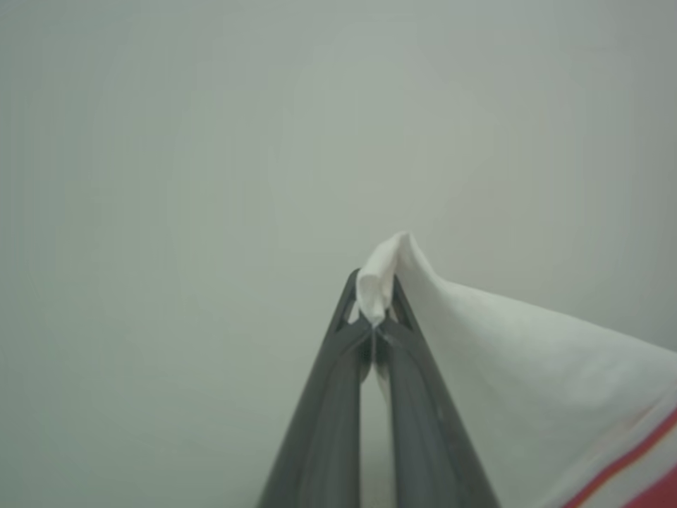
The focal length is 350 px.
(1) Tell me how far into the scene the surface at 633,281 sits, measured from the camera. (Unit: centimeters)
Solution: approx. 56.3 centimeters
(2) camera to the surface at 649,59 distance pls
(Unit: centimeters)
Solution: approx. 54.5 centimeters
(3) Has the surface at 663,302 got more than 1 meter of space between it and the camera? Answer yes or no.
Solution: no
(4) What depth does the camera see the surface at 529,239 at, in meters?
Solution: approx. 0.557 meters
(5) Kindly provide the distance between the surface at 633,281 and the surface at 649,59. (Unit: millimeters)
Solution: approx. 388 millimeters
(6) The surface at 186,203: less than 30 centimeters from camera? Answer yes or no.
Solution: no
